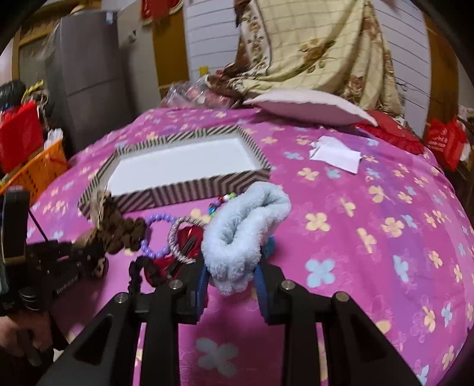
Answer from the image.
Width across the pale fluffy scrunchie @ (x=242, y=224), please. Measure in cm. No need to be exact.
around 4 centimeters
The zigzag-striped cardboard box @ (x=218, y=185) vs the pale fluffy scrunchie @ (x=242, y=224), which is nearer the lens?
the pale fluffy scrunchie
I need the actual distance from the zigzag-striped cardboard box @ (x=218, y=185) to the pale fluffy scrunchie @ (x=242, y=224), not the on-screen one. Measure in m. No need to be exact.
around 0.15 meters
